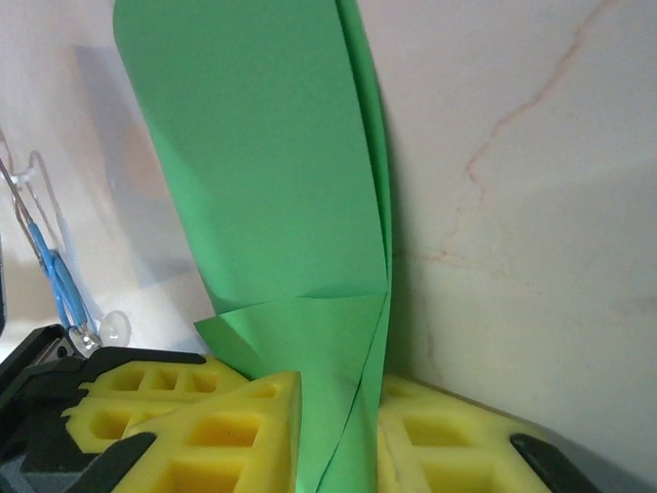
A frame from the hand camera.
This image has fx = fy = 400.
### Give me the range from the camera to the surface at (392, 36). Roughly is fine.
about 0.07 m

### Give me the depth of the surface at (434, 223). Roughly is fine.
about 0.07 m

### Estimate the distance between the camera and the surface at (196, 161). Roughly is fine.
about 0.13 m

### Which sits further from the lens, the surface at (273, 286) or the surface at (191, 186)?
the surface at (191, 186)

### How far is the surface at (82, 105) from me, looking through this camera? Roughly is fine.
about 0.22 m

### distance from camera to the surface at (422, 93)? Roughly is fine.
about 0.07 m

